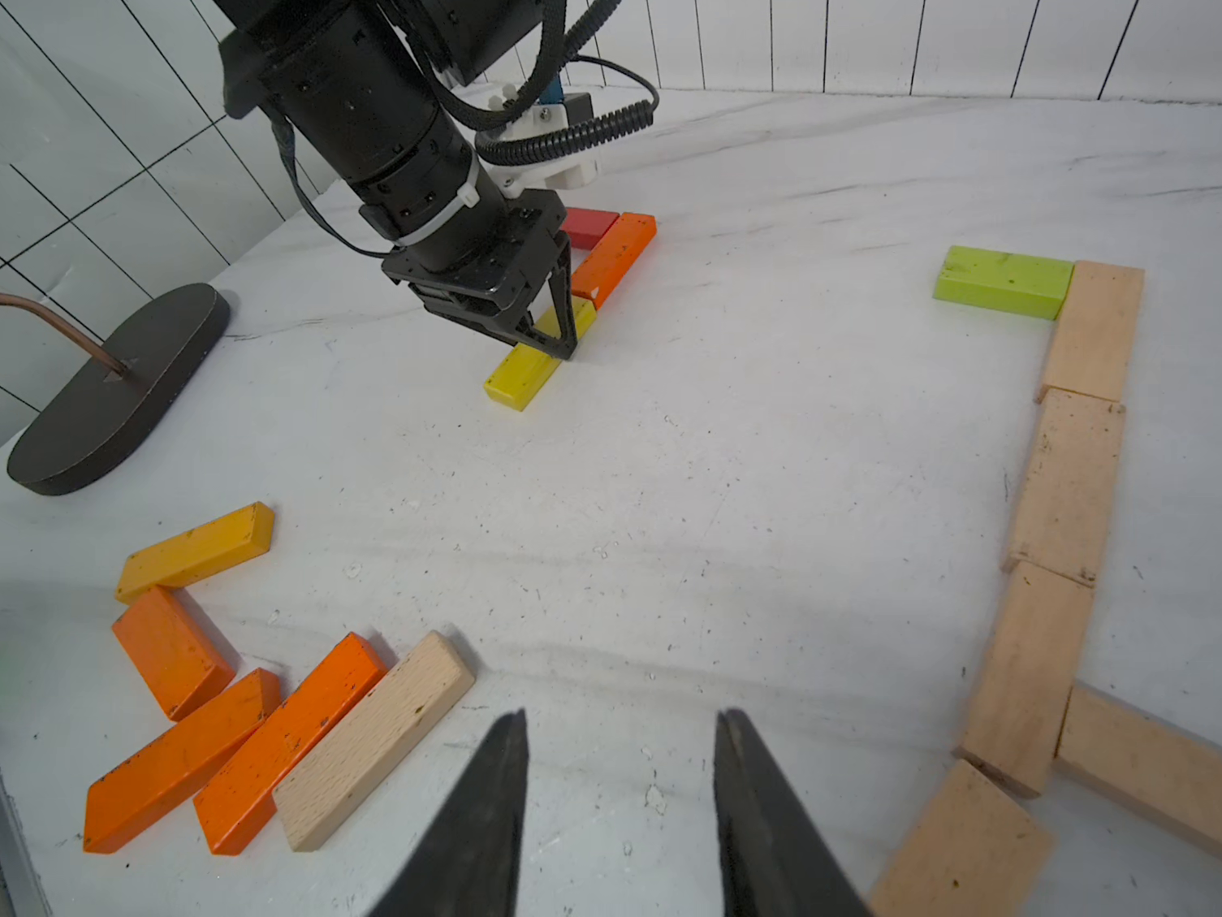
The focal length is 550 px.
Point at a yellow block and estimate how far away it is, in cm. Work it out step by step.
Pixel: (232, 539)
Edge pixels: (118, 587), (273, 522)
Span in pixels = √((273 − 118)² + (587 − 522)²) = 168 px
Real span ≈ 9.8 cm
Distance = focal length × real span ÷ span in pixels = 550 × 9.8 ÷ 168 = 32.1 cm
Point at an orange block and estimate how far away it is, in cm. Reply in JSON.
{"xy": [232, 803], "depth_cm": 23.9}
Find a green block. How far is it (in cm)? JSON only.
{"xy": [985, 278], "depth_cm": 30.4}
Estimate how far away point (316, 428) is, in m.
0.395
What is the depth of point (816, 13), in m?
0.473
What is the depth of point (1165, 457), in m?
0.237
